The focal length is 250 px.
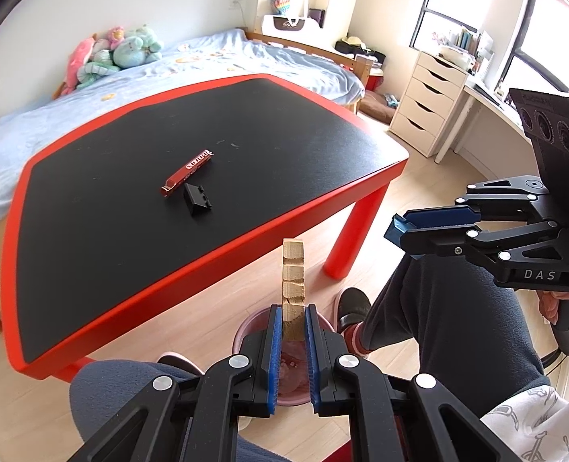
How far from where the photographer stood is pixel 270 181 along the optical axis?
316mm

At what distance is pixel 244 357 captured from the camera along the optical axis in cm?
7.6

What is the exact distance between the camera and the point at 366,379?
6.3cm

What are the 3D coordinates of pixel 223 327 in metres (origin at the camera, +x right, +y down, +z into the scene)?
(-0.171, 0.263, 0.636)

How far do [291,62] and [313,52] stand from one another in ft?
0.555

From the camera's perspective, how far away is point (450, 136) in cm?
126.2

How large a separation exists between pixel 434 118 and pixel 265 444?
5.870 feet

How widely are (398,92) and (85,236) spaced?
241.2cm

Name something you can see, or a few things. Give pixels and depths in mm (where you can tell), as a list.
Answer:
- bench (69,323)
- notched wooden strip (292,279): 130 mm
- pink bin (290,367): 561 mm
- red wrapper (188,173): 291 mm
- small black clip (198,198): 269 mm

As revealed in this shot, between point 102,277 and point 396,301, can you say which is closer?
point 102,277

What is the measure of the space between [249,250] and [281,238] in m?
0.045

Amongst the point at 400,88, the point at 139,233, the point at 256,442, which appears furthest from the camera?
the point at 400,88

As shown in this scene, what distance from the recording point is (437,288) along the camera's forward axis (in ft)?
0.850

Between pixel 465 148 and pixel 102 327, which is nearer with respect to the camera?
pixel 102 327

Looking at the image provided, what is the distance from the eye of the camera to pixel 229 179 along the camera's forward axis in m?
0.310

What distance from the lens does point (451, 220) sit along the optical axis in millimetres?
146

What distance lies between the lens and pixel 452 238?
0.125 meters

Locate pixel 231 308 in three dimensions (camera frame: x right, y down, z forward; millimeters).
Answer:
(-154, 220, 674)
